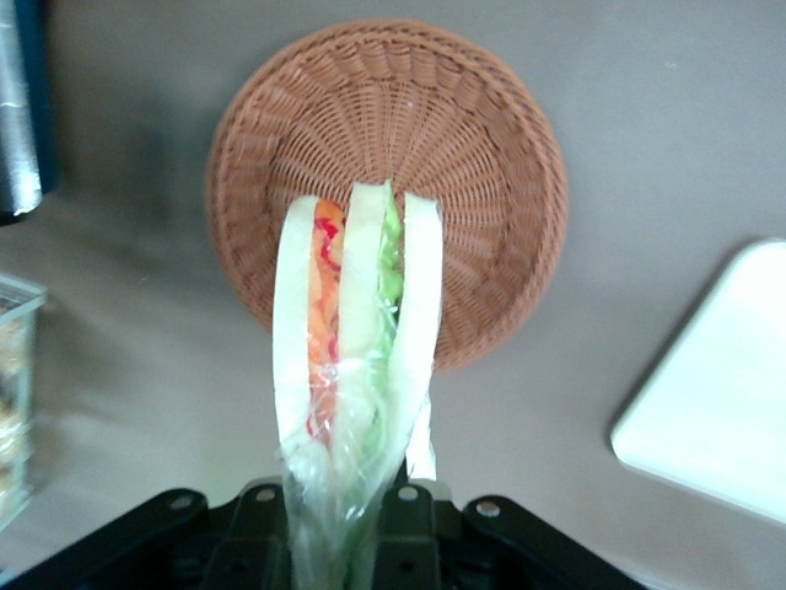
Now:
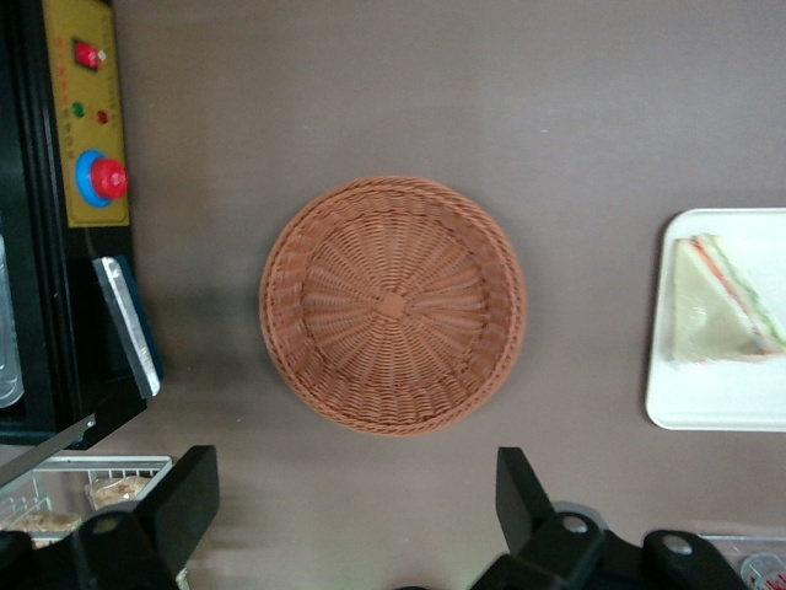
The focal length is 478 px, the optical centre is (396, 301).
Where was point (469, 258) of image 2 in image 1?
[503, 193]
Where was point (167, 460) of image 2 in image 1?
[37, 294]
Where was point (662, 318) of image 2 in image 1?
[679, 349]
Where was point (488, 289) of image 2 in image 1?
[508, 240]
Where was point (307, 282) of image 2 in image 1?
[288, 139]
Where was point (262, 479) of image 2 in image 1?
[153, 356]
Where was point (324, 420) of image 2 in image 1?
[250, 318]
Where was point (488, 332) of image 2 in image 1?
[486, 290]
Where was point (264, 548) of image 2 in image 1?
[133, 429]
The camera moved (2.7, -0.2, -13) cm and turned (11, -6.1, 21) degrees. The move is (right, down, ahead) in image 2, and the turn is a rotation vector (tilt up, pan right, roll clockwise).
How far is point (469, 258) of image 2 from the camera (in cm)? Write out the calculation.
In image 1: (503, 193)
Lens distortion: small
Without the rotation = (503, 193) rotated by (-11, 6.1, -21) degrees = (523, 243)
Parallax in x = 523 - 469 = 54 px
Pixels from centre = 523 - 396 = 127 px
Depth = (focal length · move right - pixels from centre · move ahead) / parallax = (478 · 2.7 - 127 · (-13)) / 54 = (1290.6 - (-1651)) / 54 = 2941.6 / 54 = 54.5 cm
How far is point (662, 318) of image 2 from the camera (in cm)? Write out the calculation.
In image 1: (679, 349)
Lens distortion: small
Without the rotation = (679, 349) rotated by (-11, 6.1, -21) degrees = (773, 323)
Parallax in x = 773 - 662 = 111 px
Pixels from centre = 773 - 396 = 377 px
Depth = (focal length · move right - pixels from centre · move ahead) / parallax = (478 · 2.7 - 377 · (-13)) / 111 = (1290.6 - (-4901)) / 111 = 6191.6 / 111 = 55.8 cm
